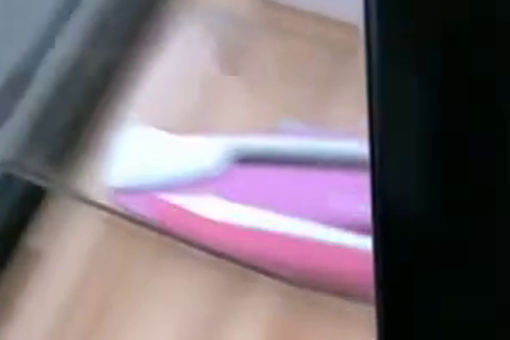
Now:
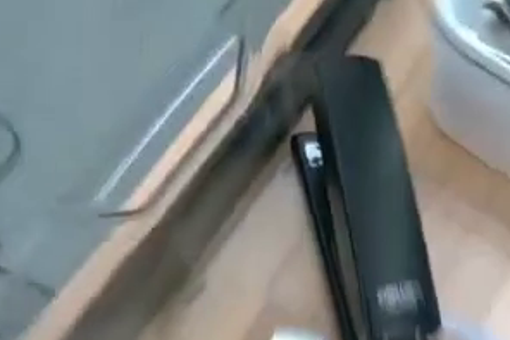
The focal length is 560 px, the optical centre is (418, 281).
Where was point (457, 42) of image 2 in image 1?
out of view
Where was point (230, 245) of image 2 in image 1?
[108, 123]
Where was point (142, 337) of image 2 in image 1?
[54, 196]
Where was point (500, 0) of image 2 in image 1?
out of view
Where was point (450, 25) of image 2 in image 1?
out of view
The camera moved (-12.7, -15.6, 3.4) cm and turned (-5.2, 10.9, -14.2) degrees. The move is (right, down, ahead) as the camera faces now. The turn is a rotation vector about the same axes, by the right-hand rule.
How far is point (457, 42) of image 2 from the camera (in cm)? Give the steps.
In image 1: out of view, so can't triangulate
Depth by eye ~ 21.2 cm
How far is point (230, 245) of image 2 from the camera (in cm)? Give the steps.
In image 1: (108, 123)
Lens distortion: small
With the camera's turn undone = (108, 123) rotated by (5.2, -10.9, 14.2) degrees = (2, -58)
Shift in y = -58 - 245 = -303 px
Pixels from centre = -58 - 281 = -339 px
Depth = (focal length * move down - pixels from centre * move ahead) / shift = (560 * (-15.6) - (-339) * 3.4) / (-303) = (-8736 - (-1152.6)) / (-303) = -7583.4 / (-303) = 25.0 cm
